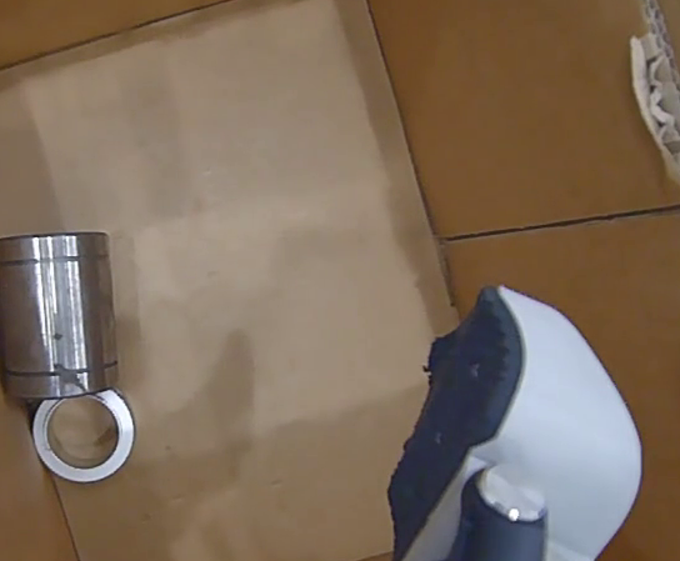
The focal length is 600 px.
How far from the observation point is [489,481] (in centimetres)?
7.8

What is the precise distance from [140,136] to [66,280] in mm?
88

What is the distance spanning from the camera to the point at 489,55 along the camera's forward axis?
23.5 cm

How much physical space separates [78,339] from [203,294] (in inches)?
2.81

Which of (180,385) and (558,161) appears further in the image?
(180,385)

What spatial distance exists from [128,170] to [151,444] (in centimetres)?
13.6

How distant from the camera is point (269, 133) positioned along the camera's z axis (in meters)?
0.30

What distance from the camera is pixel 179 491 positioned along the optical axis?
0.29 m

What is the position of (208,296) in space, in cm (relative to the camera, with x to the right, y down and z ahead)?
(-6.6, 0.8, 29.0)

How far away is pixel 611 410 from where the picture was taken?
0.09 meters

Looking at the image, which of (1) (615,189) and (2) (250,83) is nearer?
(1) (615,189)

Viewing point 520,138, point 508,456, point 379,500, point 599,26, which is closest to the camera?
point 508,456

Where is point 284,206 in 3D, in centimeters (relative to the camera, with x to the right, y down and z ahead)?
(-2.9, -3.6, 29.9)

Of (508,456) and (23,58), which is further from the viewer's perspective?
(23,58)

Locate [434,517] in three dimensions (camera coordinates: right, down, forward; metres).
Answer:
(0.012, 0.031, 0.082)

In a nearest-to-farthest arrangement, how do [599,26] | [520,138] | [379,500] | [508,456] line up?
[508,456], [599,26], [520,138], [379,500]

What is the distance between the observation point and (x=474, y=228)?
0.29 m

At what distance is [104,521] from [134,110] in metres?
0.21

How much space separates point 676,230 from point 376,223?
0.15 m

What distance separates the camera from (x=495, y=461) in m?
0.08

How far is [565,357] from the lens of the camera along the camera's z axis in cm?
9.2

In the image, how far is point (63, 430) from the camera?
0.27 meters

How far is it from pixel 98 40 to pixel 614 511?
11.17 inches
